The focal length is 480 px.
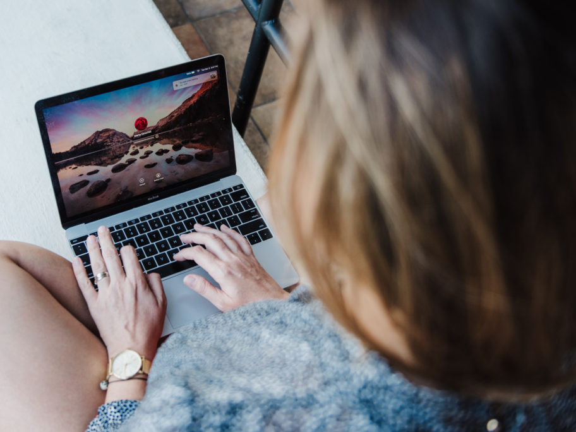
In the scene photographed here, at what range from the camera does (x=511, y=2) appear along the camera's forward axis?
0.91 ft

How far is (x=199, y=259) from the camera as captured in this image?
781mm

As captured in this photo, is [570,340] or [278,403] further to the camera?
[278,403]

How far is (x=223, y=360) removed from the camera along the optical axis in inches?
22.3

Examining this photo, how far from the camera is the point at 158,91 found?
0.74 meters

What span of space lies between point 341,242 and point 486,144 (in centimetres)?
12

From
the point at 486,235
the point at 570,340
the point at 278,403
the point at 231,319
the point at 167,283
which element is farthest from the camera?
the point at 167,283

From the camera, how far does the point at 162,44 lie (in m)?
1.02

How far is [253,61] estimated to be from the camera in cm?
109

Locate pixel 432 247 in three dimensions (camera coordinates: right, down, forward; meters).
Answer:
(0.10, 0.02, 0.32)

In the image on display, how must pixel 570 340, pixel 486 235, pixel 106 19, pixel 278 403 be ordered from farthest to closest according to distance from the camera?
pixel 106 19 > pixel 278 403 > pixel 570 340 > pixel 486 235

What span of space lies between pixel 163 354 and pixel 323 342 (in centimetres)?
22

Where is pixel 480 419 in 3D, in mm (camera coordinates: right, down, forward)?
(168, 178, 423)

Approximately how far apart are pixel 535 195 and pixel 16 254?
71cm

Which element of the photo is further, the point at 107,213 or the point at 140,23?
the point at 140,23

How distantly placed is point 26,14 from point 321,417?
3.32 feet

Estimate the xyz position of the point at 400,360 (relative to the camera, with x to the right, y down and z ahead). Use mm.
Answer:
(93, 120, 402)

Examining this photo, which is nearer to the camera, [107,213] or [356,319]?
[356,319]

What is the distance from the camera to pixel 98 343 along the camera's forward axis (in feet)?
2.32

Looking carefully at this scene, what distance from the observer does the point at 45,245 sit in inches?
31.5

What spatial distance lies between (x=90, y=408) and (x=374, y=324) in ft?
1.47

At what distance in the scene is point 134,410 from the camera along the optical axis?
2.07 ft

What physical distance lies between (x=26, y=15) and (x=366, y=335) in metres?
1.00
